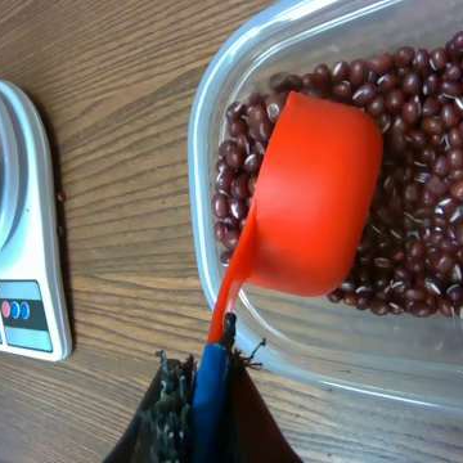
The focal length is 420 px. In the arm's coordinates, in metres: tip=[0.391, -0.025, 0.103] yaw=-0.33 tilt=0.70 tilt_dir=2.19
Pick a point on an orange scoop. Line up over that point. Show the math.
Orange scoop: at (293, 255)
Spot straight below the gripper: (337, 310)
Gap right in the picture ≈ 0.005 m, ignoring height (the point only appears left of the landing spot because of the viewpoint)
Gap up in the picture ≈ 0.027 m
Picture right, in the arm's axes = (cos(yaw), sin(yaw)) = (cos(-0.33), sin(-0.33)) = (0.946, -0.324)
Picture up, in the arm's axes = (-sin(yaw), cos(yaw)) = (0.324, 0.946)
Move = gap right × picture right + gap up × picture up = 0.005 × (0.946, -0.324) + 0.027 × (0.324, 0.946) = (0.013, 0.024) m
Target = tip + move = (0.391, -0.025) + (0.013, 0.024) = (0.404, -0.001) m
Length of the move = √(0.013² + 0.024²) = 0.027 m
Lined up to begin with (within 0.02 m)? 0.027 ≥ 0.02, so no
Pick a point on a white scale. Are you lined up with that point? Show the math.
White scale: at (8, 288)
Spot straight below the gripper: (337, 310)
Gap right in the picture ≈ -0.262 m
Gap up in the picture ≈ -0.021 m, ignoring height (the point only appears above the landing spot because of the viewpoint)
Picture right, in the arm's axes = (cos(yaw), sin(yaw)) = (cos(-0.33), sin(-0.33)) = (0.946, -0.324)
Picture up, in the arm's axes = (-sin(yaw), cos(yaw)) = (0.324, 0.946)
Move = gap right × picture right + gap up × picture up = -0.262 × (0.946, -0.324) + (-0.021) × (0.324, 0.946) = (-0.255, 0.065) m
Target = tip + move = (0.391, -0.025) + (-0.255, 0.065) = (0.136, 0.040) m
Length of the move = √((-0.255)² + 0.065²) = 0.263 m
Lined up (within 0.02 m)? 0.263 ≥ 0.02, so no
